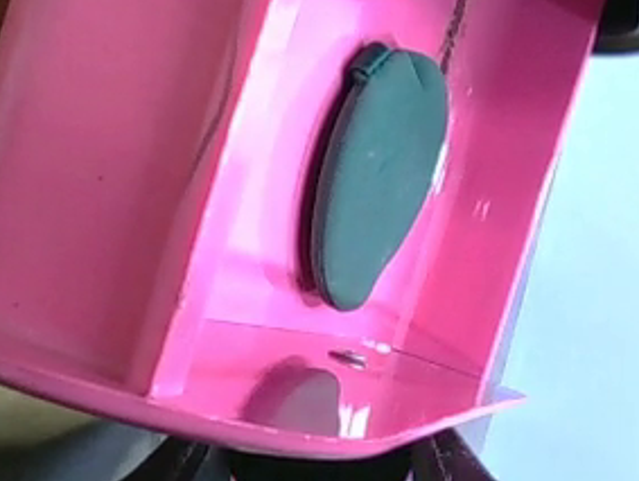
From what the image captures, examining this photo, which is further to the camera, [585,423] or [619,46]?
[585,423]

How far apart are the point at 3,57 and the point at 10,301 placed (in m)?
0.02

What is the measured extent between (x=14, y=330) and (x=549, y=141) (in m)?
0.17

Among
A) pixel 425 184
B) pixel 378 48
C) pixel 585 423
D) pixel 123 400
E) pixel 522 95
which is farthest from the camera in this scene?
pixel 585 423

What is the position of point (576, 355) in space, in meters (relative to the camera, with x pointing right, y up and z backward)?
(0.183, -0.081, -0.615)

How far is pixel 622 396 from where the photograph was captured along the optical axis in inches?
23.73

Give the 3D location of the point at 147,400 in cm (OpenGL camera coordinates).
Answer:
(-1.4, -1.3, -7.0)

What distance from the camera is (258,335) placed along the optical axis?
0.15m

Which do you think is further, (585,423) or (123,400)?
(585,423)

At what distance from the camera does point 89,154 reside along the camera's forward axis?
0.247 feet

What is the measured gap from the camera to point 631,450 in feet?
1.95

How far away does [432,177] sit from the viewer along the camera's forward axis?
19.6 cm

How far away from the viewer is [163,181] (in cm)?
7.2

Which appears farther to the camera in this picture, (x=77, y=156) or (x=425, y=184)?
(x=425, y=184)

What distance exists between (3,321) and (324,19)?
8.9 centimetres

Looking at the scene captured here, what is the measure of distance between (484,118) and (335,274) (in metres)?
0.08

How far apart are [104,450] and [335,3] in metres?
0.08

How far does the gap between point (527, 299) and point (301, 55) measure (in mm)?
512

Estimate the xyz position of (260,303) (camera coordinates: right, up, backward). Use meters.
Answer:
(-0.010, -0.011, -0.155)

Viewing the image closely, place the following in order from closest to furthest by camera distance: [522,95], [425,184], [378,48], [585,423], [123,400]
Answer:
1. [123,400]
2. [378,48]
3. [425,184]
4. [522,95]
5. [585,423]

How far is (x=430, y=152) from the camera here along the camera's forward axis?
19.1 centimetres

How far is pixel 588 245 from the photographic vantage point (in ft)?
2.05

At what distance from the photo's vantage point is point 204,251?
7.2 centimetres
